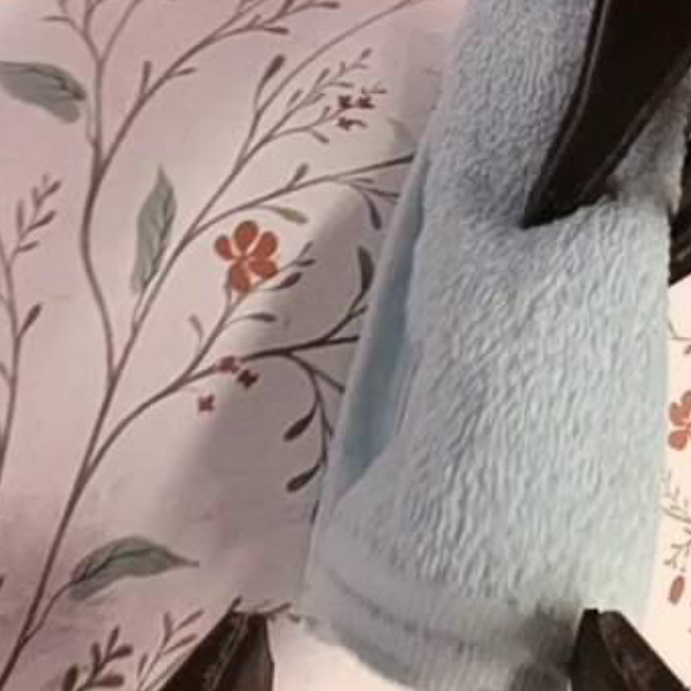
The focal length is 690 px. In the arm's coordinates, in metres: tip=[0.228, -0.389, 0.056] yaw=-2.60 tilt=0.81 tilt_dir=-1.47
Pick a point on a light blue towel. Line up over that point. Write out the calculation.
Light blue towel: at (492, 486)
Where the gripper would land: (422, 645)
Gap right in the image ≈ 0.009 m
Gap up in the image ≈ 0.024 m
Image right, in the arm's axes = (cos(yaw), sin(yaw)) = (cos(-2.60), sin(-2.60)) = (-0.857, -0.516)
Image up, in the arm's axes = (-sin(yaw), cos(yaw)) = (0.516, -0.857)
Move = gap right × image right + gap up × image up = 0.009 × (-0.857, -0.516) + 0.024 × (0.516, -0.857) = (0.005, -0.025) m
Target = tip + move = (0.228, -0.389) + (0.005, -0.025) = (0.233, -0.414) m
Distance to move = √(0.005² + (-0.025)²) = 0.025 m
Lined up to begin with (within 0.02 m)? 0.025 ≥ 0.02, so no
